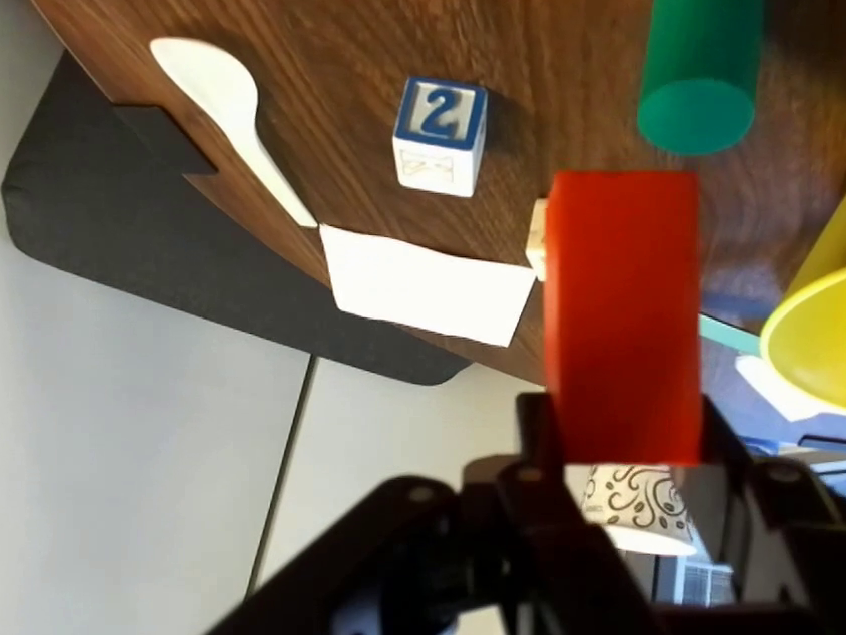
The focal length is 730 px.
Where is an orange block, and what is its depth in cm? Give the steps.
Position in the image: (622, 256)
Edges: (620, 173), (624, 462)
Size in the image = √((624 − 620)² + (462 − 173)²) = 289 px
True size ≈ 6.0 cm
Depth = focal length × true size ÷ size in the image = 730 × 6.0 ÷ 289 = 15.2 cm
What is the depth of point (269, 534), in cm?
164.8
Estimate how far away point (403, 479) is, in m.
0.121
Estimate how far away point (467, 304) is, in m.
0.467
